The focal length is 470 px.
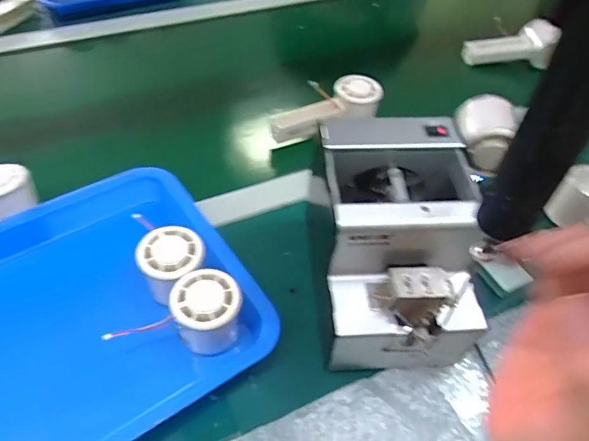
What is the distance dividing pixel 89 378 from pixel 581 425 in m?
0.403

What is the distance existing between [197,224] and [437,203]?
245 millimetres

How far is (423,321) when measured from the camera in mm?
379

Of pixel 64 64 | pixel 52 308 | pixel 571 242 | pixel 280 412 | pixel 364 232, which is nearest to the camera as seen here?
pixel 571 242

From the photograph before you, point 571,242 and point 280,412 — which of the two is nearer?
point 571,242

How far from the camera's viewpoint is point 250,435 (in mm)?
389

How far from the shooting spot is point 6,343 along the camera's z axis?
42.6 centimetres

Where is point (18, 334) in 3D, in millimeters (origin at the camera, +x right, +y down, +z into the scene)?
(-252, 104, 433)

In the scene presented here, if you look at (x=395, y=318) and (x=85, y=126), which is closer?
(x=395, y=318)

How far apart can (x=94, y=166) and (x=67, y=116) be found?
0.188m

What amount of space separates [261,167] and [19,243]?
4.265 feet

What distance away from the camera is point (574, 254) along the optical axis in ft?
0.612

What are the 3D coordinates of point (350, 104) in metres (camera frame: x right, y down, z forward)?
(0.071, -0.148, 0.608)

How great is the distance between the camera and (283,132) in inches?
23.00

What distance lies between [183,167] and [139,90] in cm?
31.7

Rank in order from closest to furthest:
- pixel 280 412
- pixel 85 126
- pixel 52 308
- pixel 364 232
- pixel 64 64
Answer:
pixel 364 232
pixel 280 412
pixel 52 308
pixel 64 64
pixel 85 126

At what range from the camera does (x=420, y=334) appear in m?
0.383

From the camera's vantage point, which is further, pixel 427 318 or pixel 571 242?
pixel 427 318

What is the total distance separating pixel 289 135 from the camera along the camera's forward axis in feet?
1.916

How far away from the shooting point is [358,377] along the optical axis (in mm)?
424

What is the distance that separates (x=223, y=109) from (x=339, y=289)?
4.449 ft

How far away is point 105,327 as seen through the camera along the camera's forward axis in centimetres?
45.9

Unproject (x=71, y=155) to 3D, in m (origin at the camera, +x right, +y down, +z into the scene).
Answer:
(-0.730, -0.214, 1.554)
